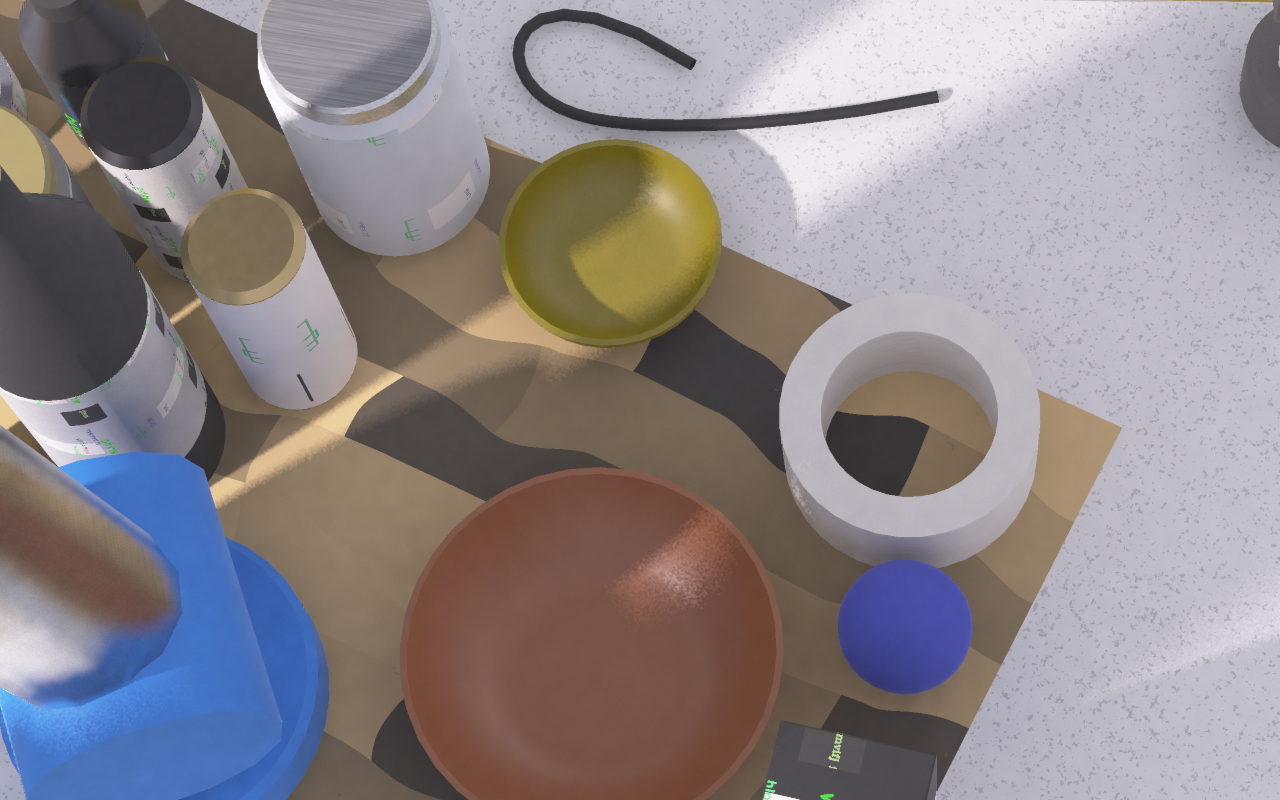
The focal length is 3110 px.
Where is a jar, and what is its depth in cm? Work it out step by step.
Location: (376, 118)
Opposite edges: (289, 144), (467, 88)
Apparent size = sqrt((467 - 289)^2 + (144 - 88)^2) = 187 px
Physical size: about 8.1 cm
Distance from the camera = focal length * physical size / apparent size = 3110 * 8.1 / 187 = 134.7 cm
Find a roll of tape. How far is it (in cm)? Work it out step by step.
Location: (926, 348)
Opposite edges: (909, 293), (909, 559)
Apparent size = 559 - 293 = 266 px
Physical size: about 11.6 cm
Distance from the camera = focal length * physical size / apparent size = 3110 * 11.6 / 266 = 135.6 cm
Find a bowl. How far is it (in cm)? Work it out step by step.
Location: (591, 643)
Opposite edges: (402, 633), (782, 633)
Apparent size = 782 - 402 = 380 px
Physical size: about 16.3 cm
Distance from the camera = focal length * physical size / apparent size = 3110 * 16.3 / 380 = 133.4 cm
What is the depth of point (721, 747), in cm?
131.8
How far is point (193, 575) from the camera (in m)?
1.249
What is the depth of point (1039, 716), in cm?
133.3
